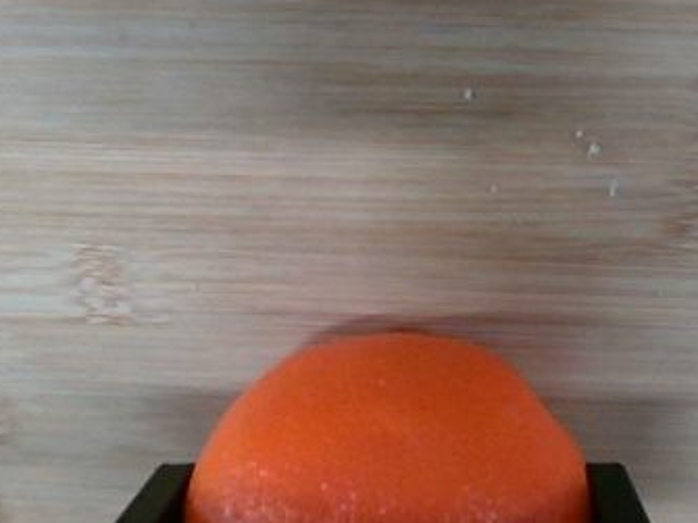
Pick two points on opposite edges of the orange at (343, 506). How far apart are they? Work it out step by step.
Physical span ≈ 6.6 cm
Opposite edges: (186, 506), (588, 506)
Span in the image = 588 - 186 = 402 px
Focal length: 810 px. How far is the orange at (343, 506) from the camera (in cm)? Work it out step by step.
Depth = focal length × physical span / span in the image = 810 × 6.6 / 402 = 13.3 cm
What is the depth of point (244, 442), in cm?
13.2
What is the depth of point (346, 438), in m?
0.128
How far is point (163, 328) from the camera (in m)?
0.168
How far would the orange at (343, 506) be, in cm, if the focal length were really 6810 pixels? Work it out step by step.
Depth = focal length × physical span / span in the image = 6810 × 6.6 / 402 = 111.8 cm
